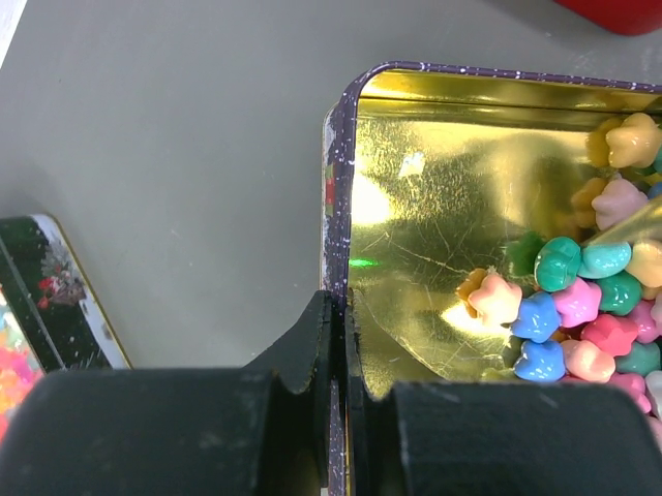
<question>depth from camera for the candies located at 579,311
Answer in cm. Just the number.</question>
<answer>18.9</answer>
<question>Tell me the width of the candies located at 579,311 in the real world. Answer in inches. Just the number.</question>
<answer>0.9</answer>
